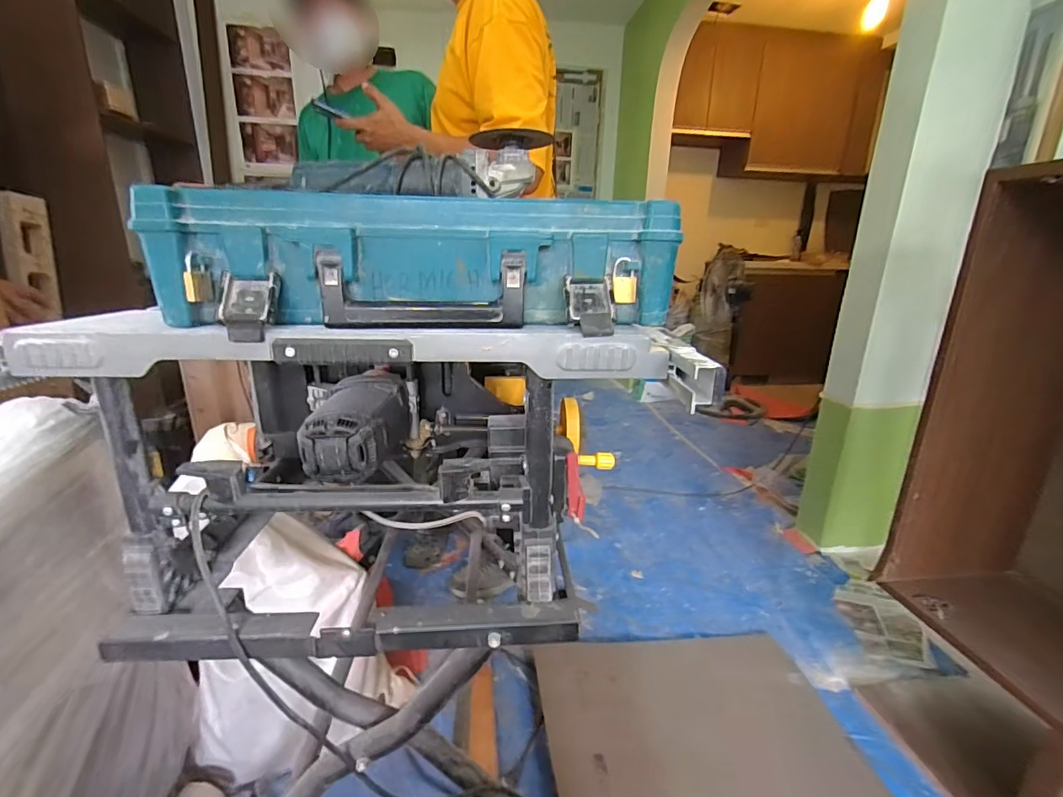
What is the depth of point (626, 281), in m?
0.45
